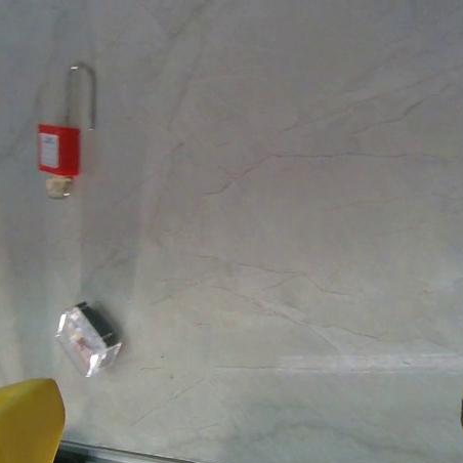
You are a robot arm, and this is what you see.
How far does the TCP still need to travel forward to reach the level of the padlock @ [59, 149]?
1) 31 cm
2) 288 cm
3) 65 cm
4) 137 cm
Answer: 1
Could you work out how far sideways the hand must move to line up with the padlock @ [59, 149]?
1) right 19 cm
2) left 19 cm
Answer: 2
